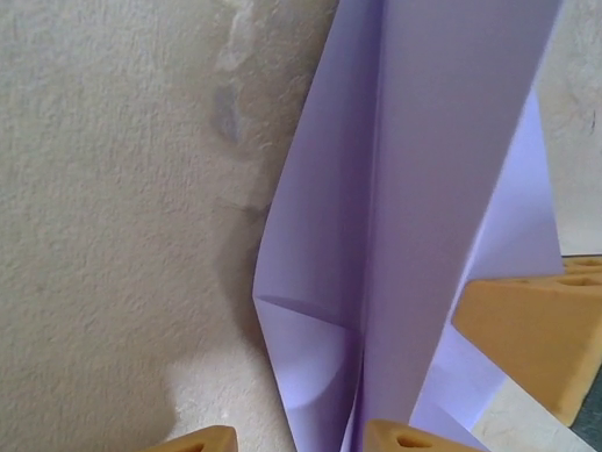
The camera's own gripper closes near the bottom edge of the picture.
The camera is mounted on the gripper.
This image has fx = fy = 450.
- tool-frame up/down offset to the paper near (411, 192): Up: 43 millimeters.
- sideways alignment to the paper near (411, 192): Right: 27 millimeters.
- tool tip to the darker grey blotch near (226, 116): 68 millimeters.
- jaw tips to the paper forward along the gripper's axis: 35 millimeters.
